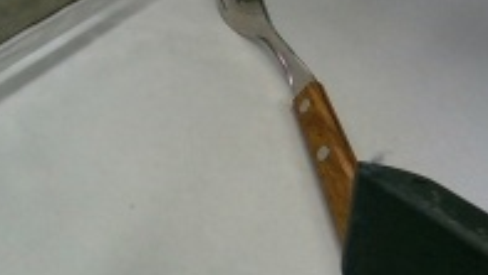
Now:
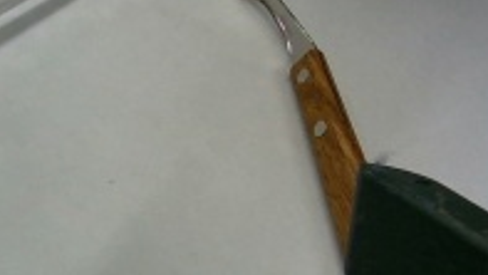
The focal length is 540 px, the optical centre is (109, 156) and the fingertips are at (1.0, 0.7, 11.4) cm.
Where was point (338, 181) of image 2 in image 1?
[341, 200]
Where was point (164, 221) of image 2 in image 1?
[182, 241]
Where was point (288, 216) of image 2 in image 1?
[297, 234]
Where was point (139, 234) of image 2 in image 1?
[159, 253]
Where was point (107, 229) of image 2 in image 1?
[130, 249]
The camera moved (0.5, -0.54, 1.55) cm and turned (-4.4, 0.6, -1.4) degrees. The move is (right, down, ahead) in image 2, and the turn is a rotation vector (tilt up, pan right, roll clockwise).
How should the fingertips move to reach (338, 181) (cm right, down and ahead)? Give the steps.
In image 1: (341, 200)
Lens distortion: small
Corrected for the turn = (341, 200) rotated by (4.4, -0.6, 1.4) degrees = (333, 164)
Parallax in y = 164 − 181 = -17 px
Pixels from centre = 164 − 156 = 8 px
Depth = (focal length × move down − pixels from centre × move ahead) ÷ parallax = (540 × (-0.54) − 8 × 1.55) ÷ (-17) = (-291.6 − 12.4) ÷ (-17) = -304 ÷ (-17) = 17.9 cm
Right of the camera = (x − centre x) × depth ÷ focal length = (338 − 109) × 17.9 ÷ 540 = 7.6 cm
Down from the camera = (y − centre y) × depth ÷ focal length = (181 − 156) × 17.9 ÷ 540 = 0.8 cm
From the fingertips = (right, down, depth) − fingertips = (7.6, 0.8, 17.9) − (1.0, 0.7, 11.4) = (6.6, 0.1, 6.5) cm
Is that point where the fingertips would close? no
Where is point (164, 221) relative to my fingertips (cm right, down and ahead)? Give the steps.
In image 1: (182, 241)
Lens distortion: small
Corrected for the turn = (182, 241) rotated by (4.4, -0.6, 1.4) degrees = (174, 201)
Parallax in y = 201 − 221 = -20 px
Pixels from centre = 201 − 156 = 45 px
Depth = (focal length × move down − pixels from centre × move ahead) ÷ parallax = (540 × (-0.54) − 45 × 1.55) ÷ (-20) = (-291.6 − 69.75) ÷ (-20) = -361.35 ÷ (-20) = 18.1 cm
Right of the camera = (x − centre x) × depth ÷ focal length = (164 − 109) × 18.1 ÷ 540 = 1.8 cm
Down from the camera = (y − centre y) × depth ÷ focal length = (221 − 156) × 18.1 ÷ 540 = 2.2 cm
From the fingertips = (right, down, depth) − fingertips = (1.8, 2.2, 18.1) − (1.0, 0.7, 11.4) = (0.8, 1.5, 6.7) cm
Is that point where the fingertips would close? no
